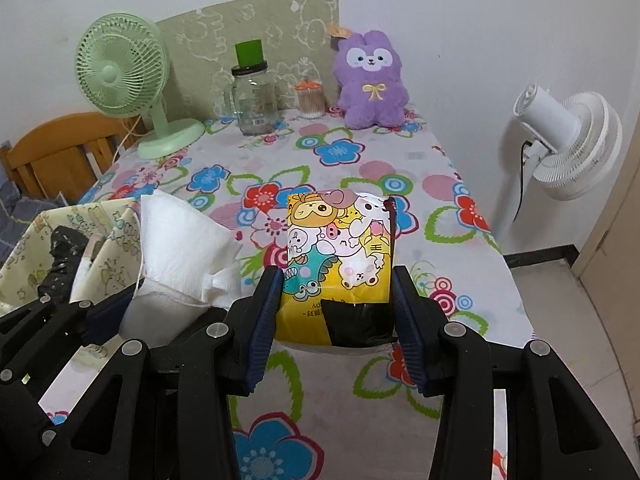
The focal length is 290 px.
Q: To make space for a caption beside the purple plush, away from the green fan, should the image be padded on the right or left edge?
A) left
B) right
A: B
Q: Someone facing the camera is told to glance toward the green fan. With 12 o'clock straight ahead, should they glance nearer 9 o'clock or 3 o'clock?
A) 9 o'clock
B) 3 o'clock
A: B
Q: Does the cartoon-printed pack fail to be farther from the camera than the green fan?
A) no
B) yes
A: B
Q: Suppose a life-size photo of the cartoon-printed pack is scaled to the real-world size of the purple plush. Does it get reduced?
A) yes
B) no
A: B
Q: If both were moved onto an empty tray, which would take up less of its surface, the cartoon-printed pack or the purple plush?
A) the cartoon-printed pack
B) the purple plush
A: A
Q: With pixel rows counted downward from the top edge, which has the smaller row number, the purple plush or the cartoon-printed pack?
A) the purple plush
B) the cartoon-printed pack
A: A
